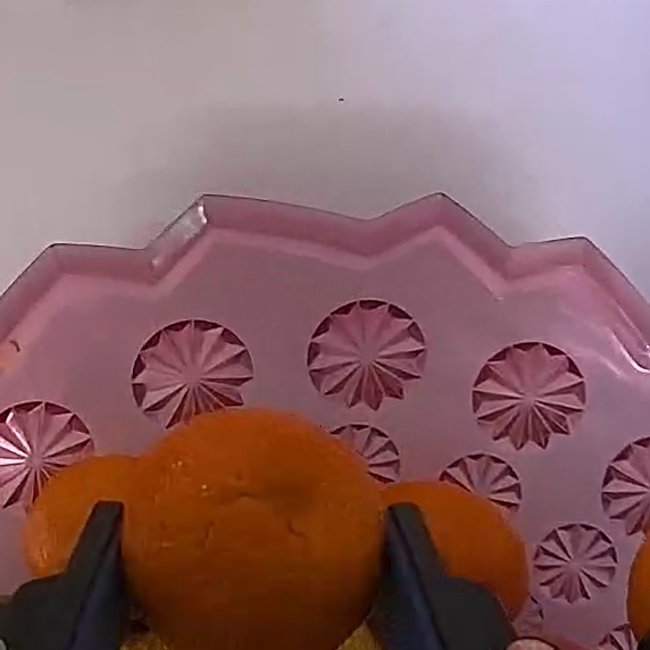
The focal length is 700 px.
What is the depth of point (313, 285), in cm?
16.3
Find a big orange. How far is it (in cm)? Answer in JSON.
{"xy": [251, 522], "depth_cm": 9.6}
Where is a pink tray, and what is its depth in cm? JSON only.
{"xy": [517, 373], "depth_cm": 16.5}
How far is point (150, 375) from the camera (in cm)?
16.5
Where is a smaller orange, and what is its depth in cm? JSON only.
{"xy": [478, 548], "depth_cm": 14.1}
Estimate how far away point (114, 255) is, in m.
0.154
